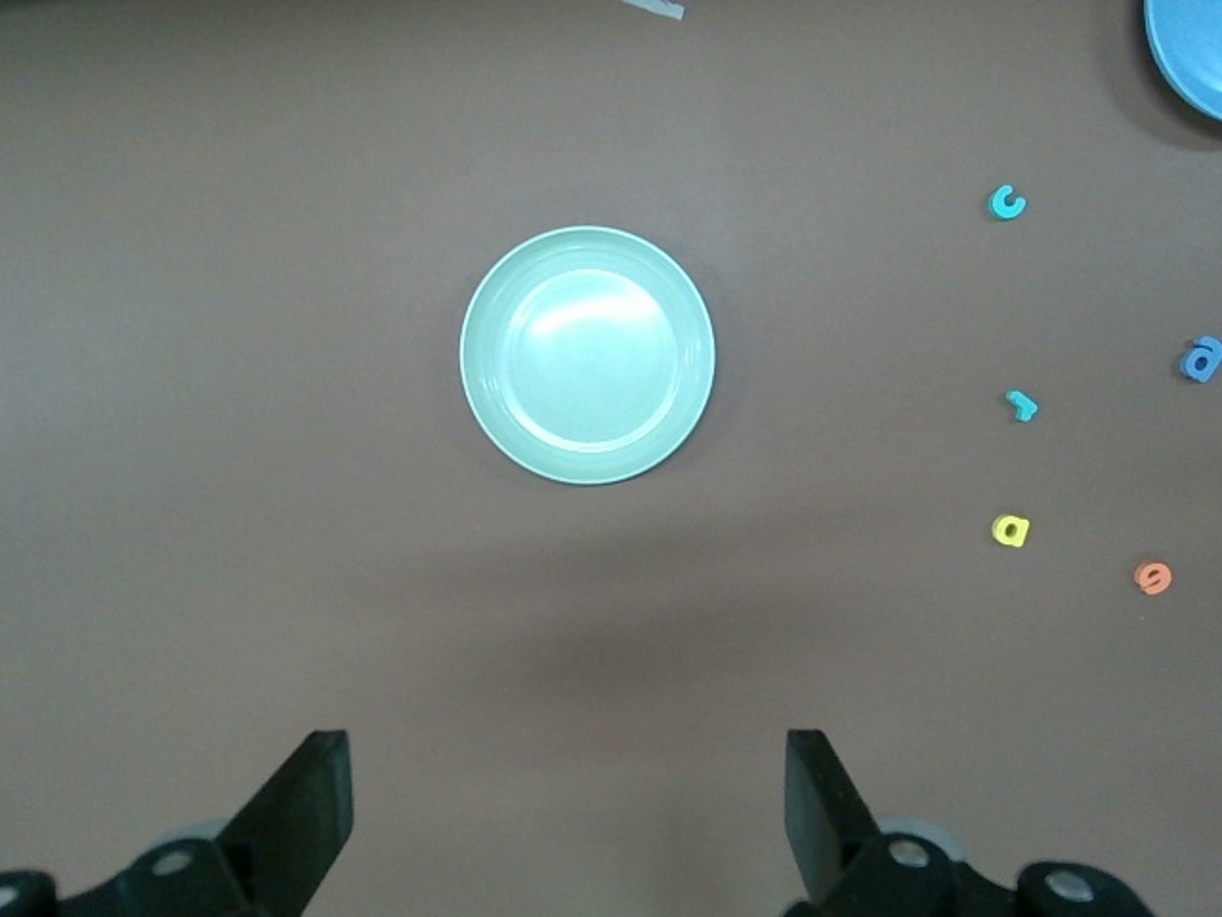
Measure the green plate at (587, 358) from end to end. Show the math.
Physical size ~ 19.6 cm
Endpoints: (588, 228), (588, 484)
Size in the image = 484 - 228 = 256 px
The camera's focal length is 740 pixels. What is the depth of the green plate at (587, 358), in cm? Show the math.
Depth = focal length * physical size / size in the image = 740 * 19.6 / 256 = 56.7 cm
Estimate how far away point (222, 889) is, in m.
0.097
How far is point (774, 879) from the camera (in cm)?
64.8
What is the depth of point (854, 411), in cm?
59.6
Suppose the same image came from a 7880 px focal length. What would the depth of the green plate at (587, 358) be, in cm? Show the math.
Depth = focal length * physical size / size in the image = 7880 * 19.6 / 256 = 603.3 cm
